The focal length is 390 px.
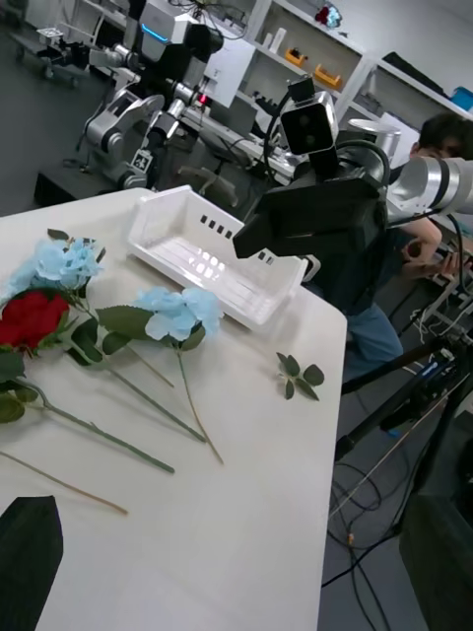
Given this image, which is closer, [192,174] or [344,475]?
[344,475]

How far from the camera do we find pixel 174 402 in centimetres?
56.2

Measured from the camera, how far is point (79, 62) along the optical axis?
185.7 cm

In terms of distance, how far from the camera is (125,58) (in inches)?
80.24

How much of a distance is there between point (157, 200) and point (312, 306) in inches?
19.81

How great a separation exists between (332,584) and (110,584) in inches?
49.54

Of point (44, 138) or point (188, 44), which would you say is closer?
point (188, 44)

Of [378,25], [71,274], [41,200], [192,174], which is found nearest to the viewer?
[71,274]

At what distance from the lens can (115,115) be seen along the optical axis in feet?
6.435

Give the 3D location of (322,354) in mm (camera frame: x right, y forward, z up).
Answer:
(203, 888, -89)

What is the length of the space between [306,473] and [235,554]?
185mm

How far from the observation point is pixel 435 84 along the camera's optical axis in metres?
4.688

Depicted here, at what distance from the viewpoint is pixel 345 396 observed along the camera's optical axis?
88.77 inches

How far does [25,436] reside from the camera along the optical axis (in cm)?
42.2

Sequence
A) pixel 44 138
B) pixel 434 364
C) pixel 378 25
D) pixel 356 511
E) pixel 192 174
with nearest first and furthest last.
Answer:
pixel 434 364 < pixel 356 511 < pixel 44 138 < pixel 192 174 < pixel 378 25

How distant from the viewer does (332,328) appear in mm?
1018

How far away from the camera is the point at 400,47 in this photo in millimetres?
4667

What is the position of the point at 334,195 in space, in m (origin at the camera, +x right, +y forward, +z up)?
(0.088, 0.340, 0.106)

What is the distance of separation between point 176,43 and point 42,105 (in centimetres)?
236.1

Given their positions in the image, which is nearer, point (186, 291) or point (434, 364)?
point (186, 291)

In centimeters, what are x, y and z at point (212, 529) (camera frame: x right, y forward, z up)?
(-2.5, 44.0, -24.6)

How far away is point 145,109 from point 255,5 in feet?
13.224

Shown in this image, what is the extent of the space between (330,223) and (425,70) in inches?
224.45
